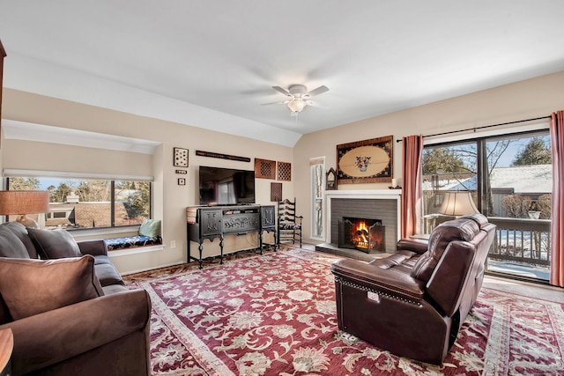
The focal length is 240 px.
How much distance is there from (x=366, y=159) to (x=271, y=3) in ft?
11.6

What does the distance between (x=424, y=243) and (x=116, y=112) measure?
4650 mm

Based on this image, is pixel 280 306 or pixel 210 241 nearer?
pixel 280 306

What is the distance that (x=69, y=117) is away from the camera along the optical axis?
127 inches

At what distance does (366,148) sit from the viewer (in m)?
4.87

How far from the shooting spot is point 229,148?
4984 millimetres

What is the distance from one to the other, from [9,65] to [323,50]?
11.4 ft

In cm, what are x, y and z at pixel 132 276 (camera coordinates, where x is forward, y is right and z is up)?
(360, -223, -131)

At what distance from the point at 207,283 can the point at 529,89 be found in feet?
16.6

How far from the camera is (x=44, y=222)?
136 inches

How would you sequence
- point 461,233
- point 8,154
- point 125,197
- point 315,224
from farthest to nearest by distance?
point 315,224 > point 125,197 > point 8,154 > point 461,233

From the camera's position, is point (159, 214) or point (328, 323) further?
point (159, 214)

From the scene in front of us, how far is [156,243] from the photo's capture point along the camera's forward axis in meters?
4.04

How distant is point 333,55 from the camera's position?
268cm

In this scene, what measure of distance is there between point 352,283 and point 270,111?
339 centimetres

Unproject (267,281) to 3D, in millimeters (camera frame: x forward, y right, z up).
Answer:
(3385, -204, -1307)

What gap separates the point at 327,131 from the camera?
5.59m

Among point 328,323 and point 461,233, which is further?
point 328,323

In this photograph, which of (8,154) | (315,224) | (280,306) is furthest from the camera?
(315,224)

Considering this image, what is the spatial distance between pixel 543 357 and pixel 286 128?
16.4 feet

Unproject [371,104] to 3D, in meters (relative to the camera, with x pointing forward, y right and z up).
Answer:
(4.13, 1.53, 1.43)

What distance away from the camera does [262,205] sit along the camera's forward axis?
505 centimetres

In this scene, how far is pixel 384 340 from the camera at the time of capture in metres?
1.84
